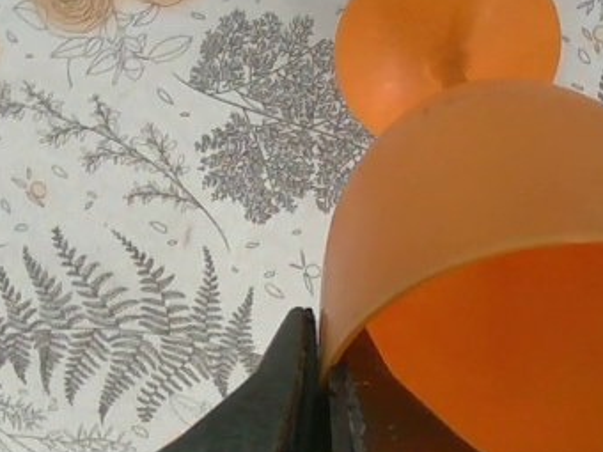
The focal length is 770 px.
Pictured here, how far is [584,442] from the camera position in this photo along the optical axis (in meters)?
0.153

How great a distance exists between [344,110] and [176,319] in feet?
0.418

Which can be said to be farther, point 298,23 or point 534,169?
point 298,23

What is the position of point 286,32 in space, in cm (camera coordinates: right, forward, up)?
(-0.6, 31.7, 8.0)

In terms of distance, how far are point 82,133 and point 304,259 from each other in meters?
0.113

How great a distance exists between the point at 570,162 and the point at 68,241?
0.942 feet

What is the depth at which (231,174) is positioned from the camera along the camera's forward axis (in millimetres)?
339

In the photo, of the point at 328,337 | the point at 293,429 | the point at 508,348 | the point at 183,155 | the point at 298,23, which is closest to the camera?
the point at 293,429

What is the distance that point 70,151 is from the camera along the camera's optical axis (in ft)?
1.143

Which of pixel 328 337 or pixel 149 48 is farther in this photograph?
pixel 149 48

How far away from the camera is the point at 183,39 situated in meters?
0.325

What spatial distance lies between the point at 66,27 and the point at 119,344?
14.9 centimetres

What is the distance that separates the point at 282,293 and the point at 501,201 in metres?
0.246

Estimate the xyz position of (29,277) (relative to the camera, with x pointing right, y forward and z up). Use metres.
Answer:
(-0.130, 0.371, -0.025)

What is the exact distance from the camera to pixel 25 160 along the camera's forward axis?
0.353 metres

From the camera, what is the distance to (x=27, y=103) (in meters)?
0.345

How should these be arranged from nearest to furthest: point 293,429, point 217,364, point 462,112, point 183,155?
point 293,429, point 462,112, point 183,155, point 217,364

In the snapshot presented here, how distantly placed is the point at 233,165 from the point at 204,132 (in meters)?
0.019

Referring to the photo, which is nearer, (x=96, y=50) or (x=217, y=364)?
(x=96, y=50)

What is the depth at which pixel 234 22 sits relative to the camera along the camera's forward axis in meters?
0.319

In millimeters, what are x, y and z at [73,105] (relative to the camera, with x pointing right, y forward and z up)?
(-100, 342, 53)

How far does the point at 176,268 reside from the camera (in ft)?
1.169

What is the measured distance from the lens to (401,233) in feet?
0.384
